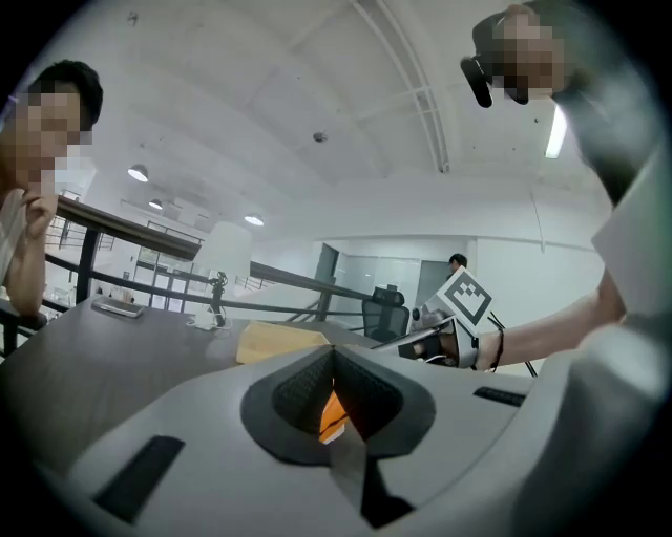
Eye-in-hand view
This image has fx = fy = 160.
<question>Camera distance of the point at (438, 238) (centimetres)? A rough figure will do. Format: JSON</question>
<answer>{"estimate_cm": 225}</answer>
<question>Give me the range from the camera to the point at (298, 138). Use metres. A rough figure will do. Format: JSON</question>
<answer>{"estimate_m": 2.53}</answer>
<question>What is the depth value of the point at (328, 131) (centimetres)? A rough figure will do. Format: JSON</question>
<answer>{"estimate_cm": 229}</answer>
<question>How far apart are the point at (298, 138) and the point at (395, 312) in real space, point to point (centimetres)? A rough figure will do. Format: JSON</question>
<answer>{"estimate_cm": 338}</answer>
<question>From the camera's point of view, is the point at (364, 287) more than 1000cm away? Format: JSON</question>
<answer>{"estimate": false}</answer>
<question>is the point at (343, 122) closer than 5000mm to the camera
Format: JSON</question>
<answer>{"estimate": true}</answer>
